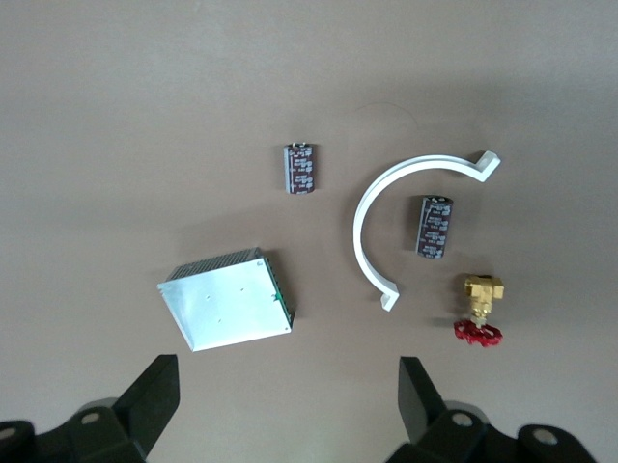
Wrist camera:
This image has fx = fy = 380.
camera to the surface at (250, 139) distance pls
38.6 centimetres.

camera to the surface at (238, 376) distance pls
51.4 centimetres.

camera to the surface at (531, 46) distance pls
33.4 centimetres.

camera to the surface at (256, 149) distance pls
38.9 centimetres.

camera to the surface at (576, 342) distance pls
45.2 centimetres.

